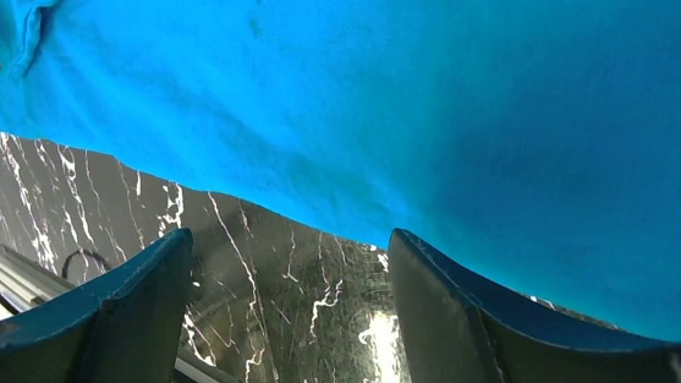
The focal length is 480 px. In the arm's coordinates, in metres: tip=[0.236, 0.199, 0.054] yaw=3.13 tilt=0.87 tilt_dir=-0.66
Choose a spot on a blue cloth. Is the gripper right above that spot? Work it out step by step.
Blue cloth: pixel (440, 60)
Spot straight below the gripper: (364, 201)
Offset right in the picture ≈ 0.024 m
Offset up in the picture ≈ 0.053 m
Picture right, in the arm's axes = (cos(yaw), sin(yaw)) = (cos(3.13), sin(3.13)) = (-1.000, 0.012)
Picture up, in the arm's axes = (-sin(yaw), cos(yaw)) = (-0.012, -1.000)
Move = offset right × picture right + offset up × picture up = 0.024 × (-1.000, 0.012) + 0.053 × (-0.012, -1.000) = (-0.025, -0.053) m
New position = tip + move = (0.236, 0.199) + (-0.025, -0.053) = (0.211, 0.146) m
Distance to move = √((-0.025)² + (-0.053)²) = 0.059 m
Lined up (within 0.02 m)? 0.059 ≥ 0.02, so no
